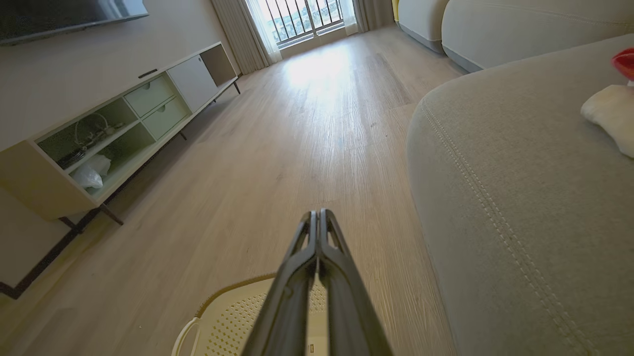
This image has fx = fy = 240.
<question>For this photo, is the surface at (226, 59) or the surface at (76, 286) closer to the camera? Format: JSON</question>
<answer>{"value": "surface at (76, 286)"}</answer>
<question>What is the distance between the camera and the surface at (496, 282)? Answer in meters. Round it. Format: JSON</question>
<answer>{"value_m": 0.2}</answer>
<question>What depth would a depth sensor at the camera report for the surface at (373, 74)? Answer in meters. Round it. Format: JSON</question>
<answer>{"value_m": 1.6}</answer>
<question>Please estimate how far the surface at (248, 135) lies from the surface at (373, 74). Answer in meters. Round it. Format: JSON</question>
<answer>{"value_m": 0.9}</answer>
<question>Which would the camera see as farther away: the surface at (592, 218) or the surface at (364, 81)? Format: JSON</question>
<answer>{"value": "surface at (364, 81)"}</answer>
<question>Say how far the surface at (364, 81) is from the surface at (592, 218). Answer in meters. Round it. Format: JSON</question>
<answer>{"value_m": 1.6}</answer>
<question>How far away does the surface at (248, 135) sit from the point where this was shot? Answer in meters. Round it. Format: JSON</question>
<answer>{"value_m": 1.5}</answer>
